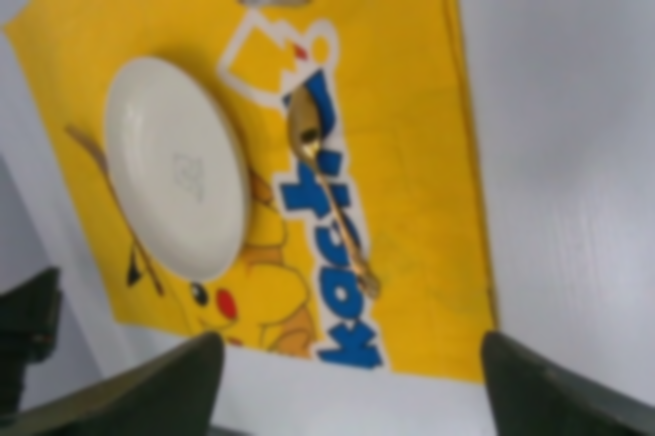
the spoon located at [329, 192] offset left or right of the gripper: 2.0 cm left.
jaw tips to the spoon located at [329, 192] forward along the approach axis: 17.4 cm.
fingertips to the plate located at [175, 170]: 34.5 cm.
